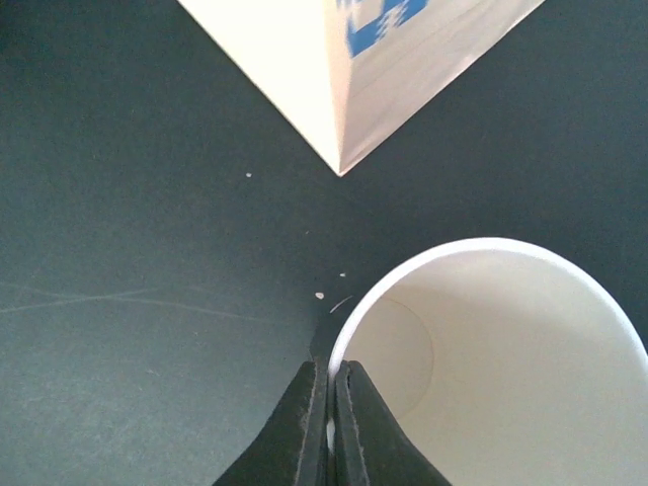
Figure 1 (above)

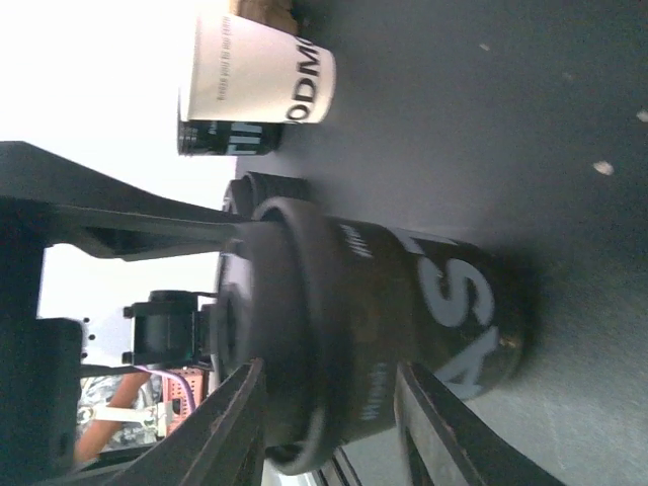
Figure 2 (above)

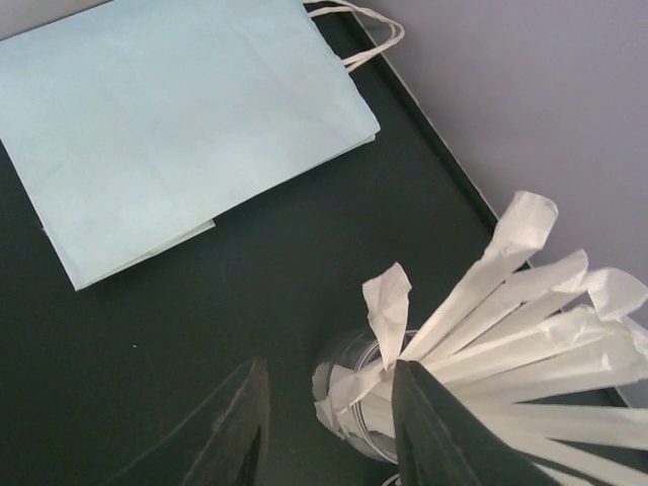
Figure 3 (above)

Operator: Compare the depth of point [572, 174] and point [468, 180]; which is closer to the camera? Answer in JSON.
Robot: {"estimate": "point [572, 174]"}
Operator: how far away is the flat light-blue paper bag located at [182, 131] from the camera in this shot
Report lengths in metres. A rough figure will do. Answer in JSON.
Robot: {"estimate_m": 0.31}
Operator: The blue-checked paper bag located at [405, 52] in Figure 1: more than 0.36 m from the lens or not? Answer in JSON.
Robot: {"estimate": false}
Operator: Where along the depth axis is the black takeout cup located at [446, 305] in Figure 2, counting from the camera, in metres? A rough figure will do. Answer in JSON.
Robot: {"estimate_m": 0.13}
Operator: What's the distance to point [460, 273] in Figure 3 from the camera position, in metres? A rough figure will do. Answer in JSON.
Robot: {"estimate_m": 0.34}
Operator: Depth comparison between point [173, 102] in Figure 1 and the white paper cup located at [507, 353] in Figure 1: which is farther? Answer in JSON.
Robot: {"estimate": "point [173, 102] in Figure 1"}
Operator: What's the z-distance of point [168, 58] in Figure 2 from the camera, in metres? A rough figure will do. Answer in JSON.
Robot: {"estimate_m": 0.65}
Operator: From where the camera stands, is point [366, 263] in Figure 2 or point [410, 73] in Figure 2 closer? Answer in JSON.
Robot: {"estimate": "point [366, 263] in Figure 2"}
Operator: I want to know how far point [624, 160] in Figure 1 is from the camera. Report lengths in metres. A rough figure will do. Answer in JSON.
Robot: {"estimate_m": 0.26}
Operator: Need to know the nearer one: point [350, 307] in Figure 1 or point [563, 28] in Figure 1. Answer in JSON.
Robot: {"estimate": "point [350, 307] in Figure 1"}
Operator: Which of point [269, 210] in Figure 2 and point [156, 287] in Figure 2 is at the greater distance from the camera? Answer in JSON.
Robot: {"estimate": "point [156, 287] in Figure 2"}
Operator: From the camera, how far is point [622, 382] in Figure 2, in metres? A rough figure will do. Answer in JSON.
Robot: {"estimate_m": 0.12}
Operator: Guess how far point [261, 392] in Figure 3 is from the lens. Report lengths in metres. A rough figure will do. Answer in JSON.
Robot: {"estimate_m": 0.09}
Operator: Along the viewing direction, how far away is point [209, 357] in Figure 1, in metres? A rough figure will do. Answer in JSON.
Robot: {"estimate_m": 0.21}
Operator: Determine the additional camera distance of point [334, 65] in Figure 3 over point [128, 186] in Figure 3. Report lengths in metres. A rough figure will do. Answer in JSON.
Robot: {"estimate_m": 0.05}
